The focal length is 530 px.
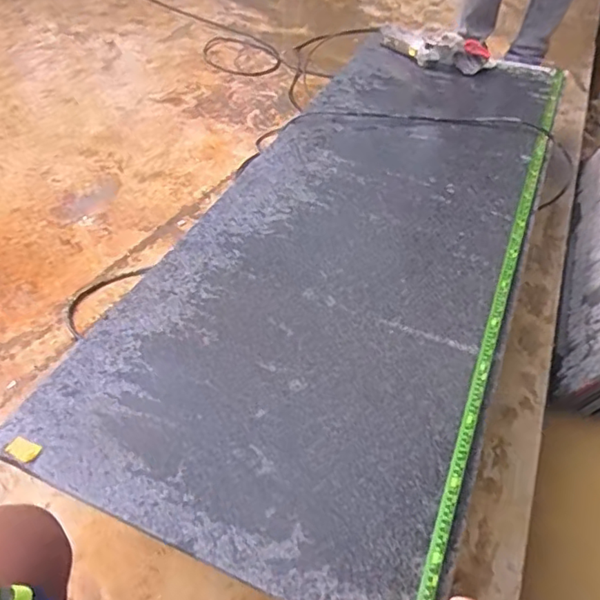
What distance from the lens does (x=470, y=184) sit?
1149 millimetres

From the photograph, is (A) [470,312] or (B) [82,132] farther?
(B) [82,132]

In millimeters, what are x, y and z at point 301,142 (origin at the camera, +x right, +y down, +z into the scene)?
(2, -364, 1238)

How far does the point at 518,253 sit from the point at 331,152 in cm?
48.2

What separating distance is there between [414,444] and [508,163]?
77.0cm

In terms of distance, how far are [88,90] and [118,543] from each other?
5.029 ft

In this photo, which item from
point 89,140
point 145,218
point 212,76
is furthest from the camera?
point 212,76

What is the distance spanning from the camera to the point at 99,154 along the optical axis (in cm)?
153.3

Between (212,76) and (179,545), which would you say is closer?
(179,545)

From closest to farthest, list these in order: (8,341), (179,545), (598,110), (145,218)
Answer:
(179,545), (8,341), (145,218), (598,110)

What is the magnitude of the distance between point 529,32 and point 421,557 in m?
1.749

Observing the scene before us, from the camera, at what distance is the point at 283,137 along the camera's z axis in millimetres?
1257

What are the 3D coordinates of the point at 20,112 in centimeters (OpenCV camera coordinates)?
(-88.9, -59.4, 169.0)

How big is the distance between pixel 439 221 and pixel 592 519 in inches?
27.06

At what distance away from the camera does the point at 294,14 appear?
2.576 metres

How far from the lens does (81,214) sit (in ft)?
4.416

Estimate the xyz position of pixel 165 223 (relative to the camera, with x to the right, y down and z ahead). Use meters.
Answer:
(-0.338, -0.191, 1.337)

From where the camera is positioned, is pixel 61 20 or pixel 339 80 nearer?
pixel 339 80

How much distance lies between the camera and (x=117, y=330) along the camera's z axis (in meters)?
0.823

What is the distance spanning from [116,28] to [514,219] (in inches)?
76.31

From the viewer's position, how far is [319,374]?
2.553ft

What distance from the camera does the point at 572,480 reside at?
3.812 feet

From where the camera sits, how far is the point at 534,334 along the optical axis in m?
1.136
